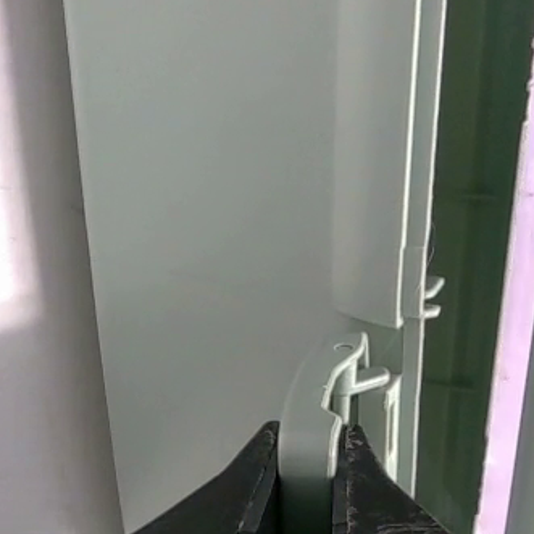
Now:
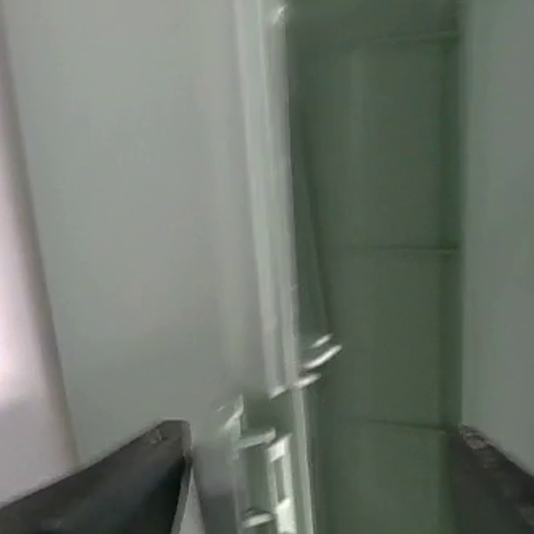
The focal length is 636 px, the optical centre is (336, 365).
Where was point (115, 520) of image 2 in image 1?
on the gripper
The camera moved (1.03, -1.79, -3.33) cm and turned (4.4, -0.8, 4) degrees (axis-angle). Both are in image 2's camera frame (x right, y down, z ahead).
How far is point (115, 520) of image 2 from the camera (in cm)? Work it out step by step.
Same point in image 1: it moves with the camera, so can't triangulate
Depth by eye ~ 10.4 cm
